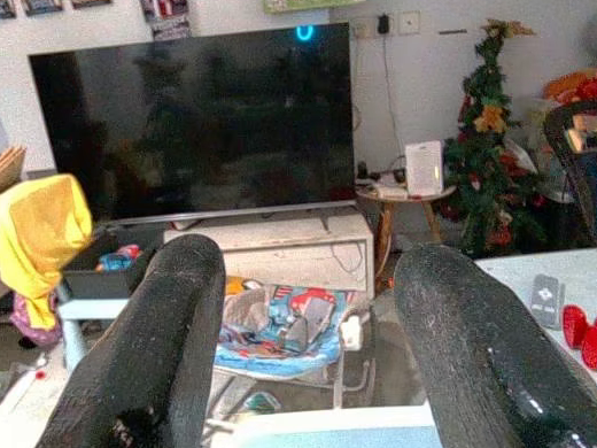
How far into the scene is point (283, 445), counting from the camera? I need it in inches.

16.0in

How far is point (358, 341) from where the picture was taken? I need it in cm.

104.7cm

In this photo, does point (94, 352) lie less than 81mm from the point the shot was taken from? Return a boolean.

true

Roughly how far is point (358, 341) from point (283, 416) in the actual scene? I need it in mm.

659mm

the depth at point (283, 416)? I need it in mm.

411mm

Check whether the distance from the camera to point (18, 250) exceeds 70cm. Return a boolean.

true

